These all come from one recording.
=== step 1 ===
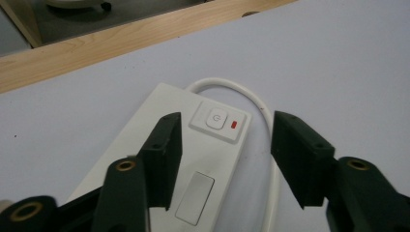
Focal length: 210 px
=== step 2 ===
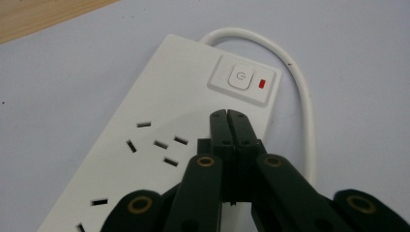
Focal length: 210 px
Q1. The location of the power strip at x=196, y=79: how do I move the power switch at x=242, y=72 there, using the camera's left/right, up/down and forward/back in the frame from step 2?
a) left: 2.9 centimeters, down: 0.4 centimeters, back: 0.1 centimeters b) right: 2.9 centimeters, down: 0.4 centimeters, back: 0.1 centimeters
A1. a

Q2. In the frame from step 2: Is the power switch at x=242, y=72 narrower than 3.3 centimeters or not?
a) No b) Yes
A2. b

